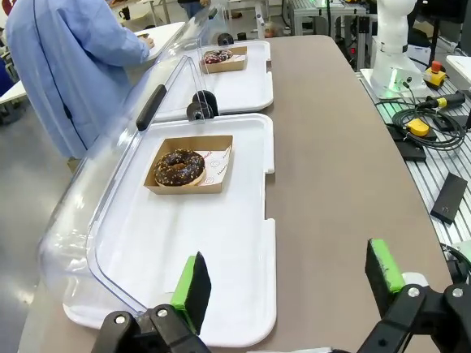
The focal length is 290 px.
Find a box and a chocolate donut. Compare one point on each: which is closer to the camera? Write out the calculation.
Box: at (215, 148), depth ≈ 56.9 cm
Chocolate donut: at (181, 167), depth ≈ 50.7 cm
Depths: 50.7 < 56.9
Closer: chocolate donut
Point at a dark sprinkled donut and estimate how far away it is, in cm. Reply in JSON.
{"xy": [221, 55], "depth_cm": 86.3}
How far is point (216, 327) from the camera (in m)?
0.317
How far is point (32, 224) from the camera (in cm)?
158.7
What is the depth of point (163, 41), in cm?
124.0
